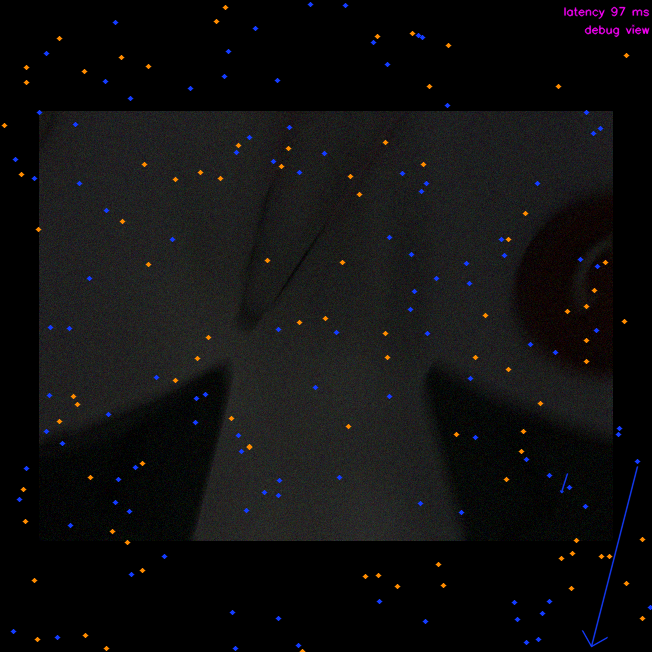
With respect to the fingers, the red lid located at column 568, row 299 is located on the right.
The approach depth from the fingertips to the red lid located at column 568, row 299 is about 7.3 cm.
